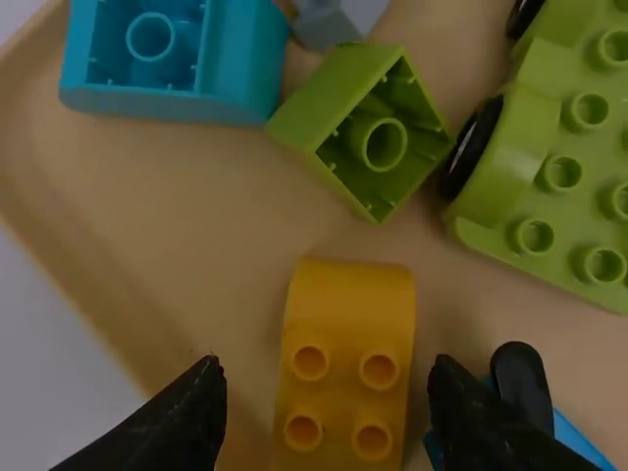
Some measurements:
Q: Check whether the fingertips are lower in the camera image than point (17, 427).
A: nope
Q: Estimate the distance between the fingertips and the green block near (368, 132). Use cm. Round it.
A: 6 cm
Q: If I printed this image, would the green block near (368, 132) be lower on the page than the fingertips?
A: nope
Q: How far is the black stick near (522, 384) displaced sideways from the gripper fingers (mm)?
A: right: 45 mm
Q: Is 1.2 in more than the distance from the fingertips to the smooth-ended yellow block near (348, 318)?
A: yep
